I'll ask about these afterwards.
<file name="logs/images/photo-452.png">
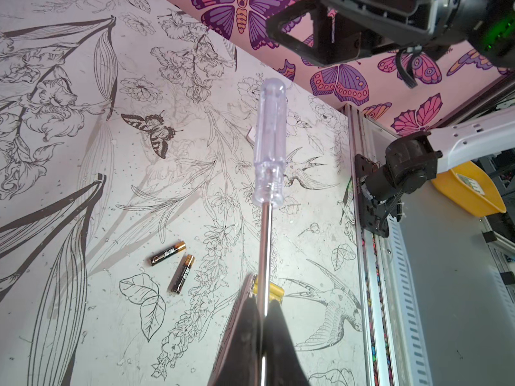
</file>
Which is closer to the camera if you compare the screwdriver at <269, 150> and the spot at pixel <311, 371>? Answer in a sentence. Weighing the screwdriver at <269, 150> against the spot at pixel <311, 371> for camera distance, the nearer is the screwdriver at <269, 150>.
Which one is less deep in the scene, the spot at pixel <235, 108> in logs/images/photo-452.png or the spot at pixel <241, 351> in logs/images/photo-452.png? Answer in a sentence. Out of the spot at pixel <235, 108> in logs/images/photo-452.png and the spot at pixel <241, 351> in logs/images/photo-452.png, closest to the camera is the spot at pixel <241, 351> in logs/images/photo-452.png.
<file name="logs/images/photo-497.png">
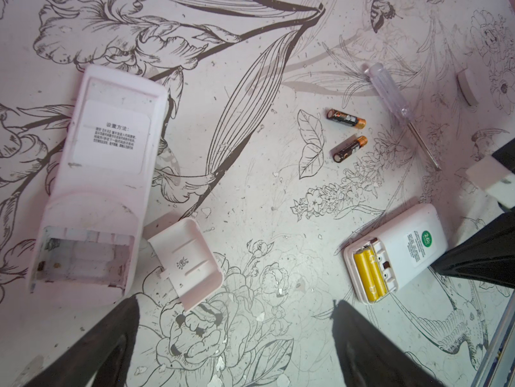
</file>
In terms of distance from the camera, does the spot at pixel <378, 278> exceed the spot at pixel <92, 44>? Yes
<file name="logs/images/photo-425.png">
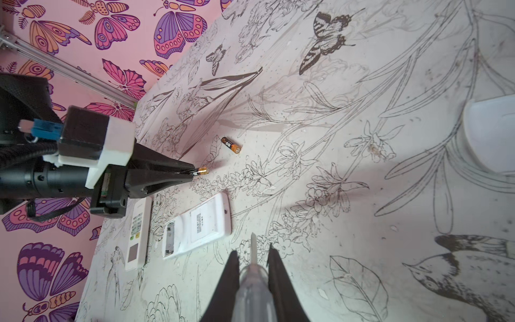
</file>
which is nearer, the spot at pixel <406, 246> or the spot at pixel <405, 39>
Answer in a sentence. Of the spot at pixel <406, 246> and the spot at pixel <405, 39>, the one in front from the camera's view is the spot at pixel <406, 246>.
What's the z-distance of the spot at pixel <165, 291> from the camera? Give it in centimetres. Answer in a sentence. The distance between the camera and the spot at pixel <165, 291> comes out to 28.5 centimetres.
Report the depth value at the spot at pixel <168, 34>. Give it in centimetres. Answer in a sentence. The camera sees the spot at pixel <168, 34> at a depth of 56.9 centimetres.
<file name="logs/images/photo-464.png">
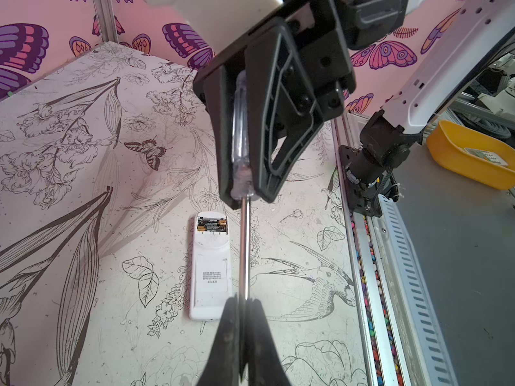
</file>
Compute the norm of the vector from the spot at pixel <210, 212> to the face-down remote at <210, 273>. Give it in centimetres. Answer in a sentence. The real-world distance between the spot at pixel <210, 212> and the face-down remote at <210, 273> is approximately 9.5 centimetres.
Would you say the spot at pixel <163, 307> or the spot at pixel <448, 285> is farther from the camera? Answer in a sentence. Checking the spot at pixel <163, 307> against the spot at pixel <448, 285>, the farther from the camera turns out to be the spot at pixel <448, 285>.
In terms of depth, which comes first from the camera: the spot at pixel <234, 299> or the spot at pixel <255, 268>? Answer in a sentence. The spot at pixel <234, 299> and the spot at pixel <255, 268> differ in depth, and the closer of them is the spot at pixel <234, 299>.
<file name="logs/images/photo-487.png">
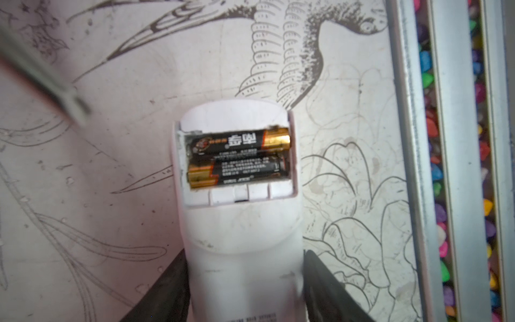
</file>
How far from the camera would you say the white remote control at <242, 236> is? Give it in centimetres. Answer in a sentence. Seen from the camera, the white remote control at <242, 236> lies at a depth of 7.6 centimetres.
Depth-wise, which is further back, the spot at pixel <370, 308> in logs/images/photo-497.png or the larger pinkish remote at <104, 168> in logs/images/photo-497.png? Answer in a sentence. Ranking the spot at pixel <370, 308> in logs/images/photo-497.png and the larger pinkish remote at <104, 168> in logs/images/photo-497.png by depth, the farther comes out as the spot at pixel <370, 308> in logs/images/photo-497.png.
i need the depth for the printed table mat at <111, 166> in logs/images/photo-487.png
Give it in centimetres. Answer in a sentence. The range from the camera to the printed table mat at <111, 166> in logs/images/photo-487.png is 9.2 centimetres.
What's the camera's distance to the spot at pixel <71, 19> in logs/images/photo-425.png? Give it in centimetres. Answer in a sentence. The range from the camera to the spot at pixel <71, 19> in logs/images/photo-425.png is 53.0 centimetres.
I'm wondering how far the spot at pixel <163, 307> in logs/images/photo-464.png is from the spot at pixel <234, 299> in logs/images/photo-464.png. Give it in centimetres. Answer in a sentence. The Euclidean distance from the spot at pixel <234, 299> in logs/images/photo-464.png to the spot at pixel <163, 307> in logs/images/photo-464.png measures 23.3 centimetres.
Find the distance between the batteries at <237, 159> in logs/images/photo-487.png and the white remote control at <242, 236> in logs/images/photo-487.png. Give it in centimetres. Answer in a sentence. The batteries at <237, 159> in logs/images/photo-487.png and the white remote control at <242, 236> in logs/images/photo-487.png are 3.1 centimetres apart.
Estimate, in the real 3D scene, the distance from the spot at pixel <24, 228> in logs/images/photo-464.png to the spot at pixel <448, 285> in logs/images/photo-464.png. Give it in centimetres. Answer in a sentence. The spot at pixel <448, 285> in logs/images/photo-464.png lies at a distance from the spot at pixel <24, 228> in logs/images/photo-464.png of about 67.8 centimetres.
